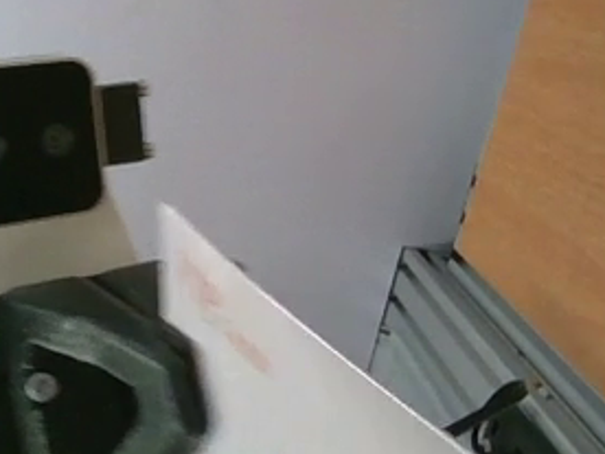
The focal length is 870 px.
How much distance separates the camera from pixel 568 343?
0.493 metres

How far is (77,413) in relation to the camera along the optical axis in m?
0.196

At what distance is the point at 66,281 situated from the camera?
7.77 inches

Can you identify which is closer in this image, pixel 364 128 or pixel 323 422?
pixel 323 422

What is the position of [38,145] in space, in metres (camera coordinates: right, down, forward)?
(-0.069, -0.021, 0.221)

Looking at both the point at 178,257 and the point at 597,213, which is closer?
the point at 178,257

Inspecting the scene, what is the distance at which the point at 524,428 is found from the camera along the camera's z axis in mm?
499

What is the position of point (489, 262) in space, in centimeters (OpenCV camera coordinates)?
(12.4, 2.4, 59.2)

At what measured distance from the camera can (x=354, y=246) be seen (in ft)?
2.373

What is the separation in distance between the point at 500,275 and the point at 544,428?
11.7cm

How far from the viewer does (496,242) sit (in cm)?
58.9

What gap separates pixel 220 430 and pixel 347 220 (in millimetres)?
567

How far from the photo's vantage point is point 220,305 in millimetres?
141

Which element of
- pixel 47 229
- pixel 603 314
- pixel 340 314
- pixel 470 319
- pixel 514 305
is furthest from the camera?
pixel 340 314

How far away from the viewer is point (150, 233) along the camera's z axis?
0.684m

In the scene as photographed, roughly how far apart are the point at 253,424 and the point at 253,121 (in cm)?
54.0

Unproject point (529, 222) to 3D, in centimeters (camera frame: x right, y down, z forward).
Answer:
(13.9, -0.3, 55.2)

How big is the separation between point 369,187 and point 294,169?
6.4cm

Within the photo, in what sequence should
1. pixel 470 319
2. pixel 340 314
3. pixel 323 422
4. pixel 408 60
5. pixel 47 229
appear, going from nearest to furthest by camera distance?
pixel 323 422
pixel 47 229
pixel 470 319
pixel 408 60
pixel 340 314

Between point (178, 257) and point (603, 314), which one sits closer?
point (178, 257)

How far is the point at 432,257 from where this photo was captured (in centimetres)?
71.4

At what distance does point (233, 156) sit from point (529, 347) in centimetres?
26.6

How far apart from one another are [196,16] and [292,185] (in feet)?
0.503
